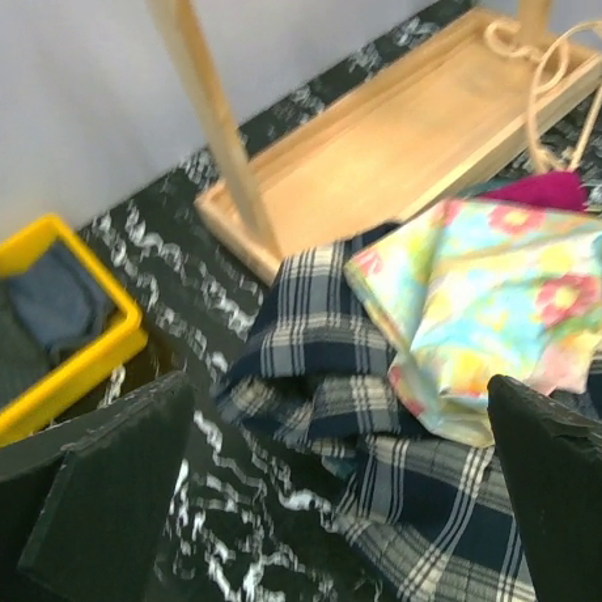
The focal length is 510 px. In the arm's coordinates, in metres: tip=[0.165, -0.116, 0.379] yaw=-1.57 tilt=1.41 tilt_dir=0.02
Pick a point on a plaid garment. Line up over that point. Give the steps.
Plaid garment: pixel (423, 511)
Going straight down, the gripper lands at: (388, 530)
Error right in the image ≈ 0.025 m
Error up in the image ≈ 0.012 m
Image right, in the arm's axes = (cos(yaw), sin(yaw)) = (cos(-1.57), sin(-1.57)) = (0.001, -1.000)
Image up, in the arm's axes = (-sin(yaw), cos(yaw)) = (1.000, 0.001)
Move = error right × image right + error up × image up = 0.025 × (0.001, -1.000) + 0.012 × (1.000, 0.001) = (0.012, -0.025) m
Goal = tip + move = (0.165, -0.116) + (0.012, -0.025) = (0.177, -0.141) m
Length of the move = √(0.012² + (-0.025)²) = 0.028 m
Lined up before the move (within 0.02 m)? 0.028 ≥ 0.02, so no
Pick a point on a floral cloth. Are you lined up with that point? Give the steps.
Floral cloth: pixel (482, 288)
Going straight down, the gripper lands at: (388, 530)
Error right in the image ≈ 0.078 m
Error up in the image ≈ 0.154 m
Image right, in the arm's axes = (cos(yaw), sin(yaw)) = (cos(-1.57), sin(-1.57)) = (0.001, -1.000)
Image up, in the arm's axes = (-sin(yaw), cos(yaw)) = (1.000, 0.001)
Move = error right × image right + error up × image up = 0.078 × (0.001, -1.000) + 0.154 × (1.000, 0.001) = (0.154, -0.078) m
Goal = tip + move = (0.165, -0.116) + (0.154, -0.078) = (0.319, -0.194) m
Length of the move = √(0.154² + (-0.078)²) = 0.173 m
Lined up (within 0.02 m)? 0.173 ≥ 0.02, so no
